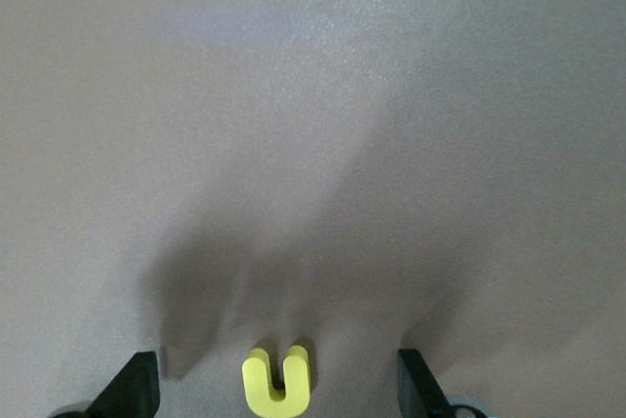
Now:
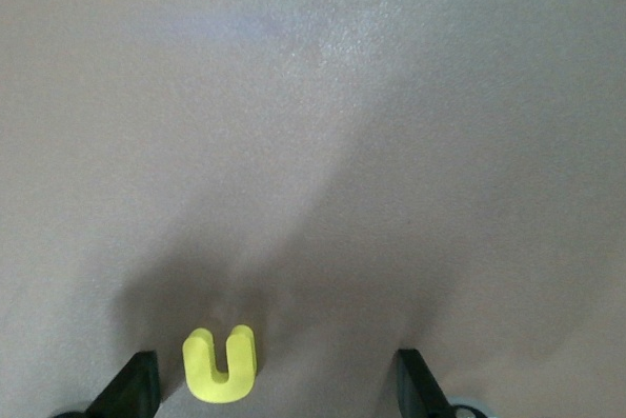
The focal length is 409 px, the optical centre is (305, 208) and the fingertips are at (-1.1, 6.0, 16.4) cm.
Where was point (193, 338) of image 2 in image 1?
[252, 358]
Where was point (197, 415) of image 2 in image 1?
out of view
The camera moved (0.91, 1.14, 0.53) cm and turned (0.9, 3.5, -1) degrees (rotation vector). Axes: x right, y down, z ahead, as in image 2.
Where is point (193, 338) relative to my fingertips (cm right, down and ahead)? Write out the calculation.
In image 1: (252, 358)
Lens distortion: small
Corrected for the turn = (252, 358) rotated by (-0.9, -3.5, 1) degrees = (223, 366)
Parallax in x = 223 - 193 = 30 px
Pixels from centre = 223 - 305 = -82 px
Depth = (focal length * move right - pixels from centre * move ahead) / parallax = (409 * 0.91 - (-82) * 0.53) / 30 = (372.19 - (-43.46)) / 30 = 415.65 / 30 = 13.9 cm
Right of the camera = (x - centre x) * depth / focal length = (193 - 305) * 13.9 / 409 = -3.8 cm
Down from the camera = (y - centre y) * depth / focal length = (338 - 208) * 13.9 / 409 = 4.4 cm
Offset = (right, down, depth) - fingertips = (-3.8, 4.4, 13.9) - (-1.1, 6.0, 16.4) = (-2.7, -1.6, -2.5) cm
Between the fingers? no
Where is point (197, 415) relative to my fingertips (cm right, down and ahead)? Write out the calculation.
In image 1: out of view, so can't triangulate
Estimated depth: about 14.6 cm
Right of the camera = (x - centre x) * depth / focal length = (197 - 305) * 14.6 / 409 = -3.9 cm
Down from the camera = (y - centre y) * depth / focal length = (415 - 208) * 14.6 / 409 = 7.4 cm
Offset = (right, down, depth) - fingertips = (-3.9, 7.4, 14.6) - (-1.1, 6.0, 16.4) = (-2.8, 1.4, -1.8) cm
Between the fingers? maybe
